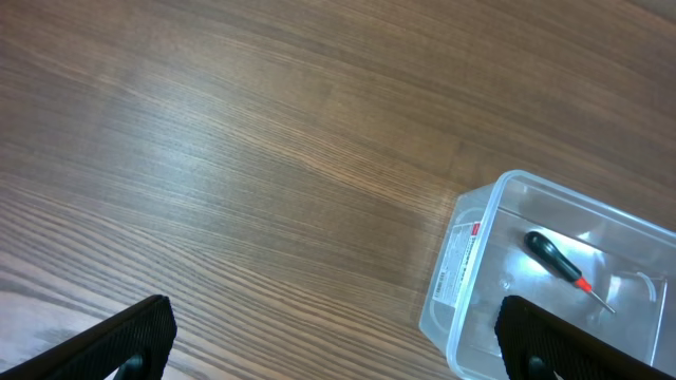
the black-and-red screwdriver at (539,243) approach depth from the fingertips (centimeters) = 24.8
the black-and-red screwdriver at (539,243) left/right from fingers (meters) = right: 0.225
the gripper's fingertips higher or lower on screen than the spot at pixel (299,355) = higher
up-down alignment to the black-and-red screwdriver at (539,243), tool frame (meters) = down: 0.149
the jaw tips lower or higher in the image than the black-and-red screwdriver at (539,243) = lower
